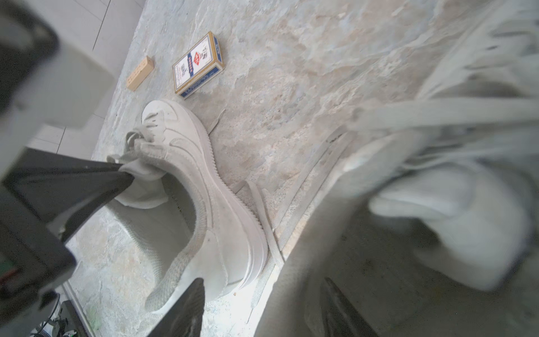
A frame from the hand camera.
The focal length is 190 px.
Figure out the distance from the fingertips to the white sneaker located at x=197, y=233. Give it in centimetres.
8.0 centimeters
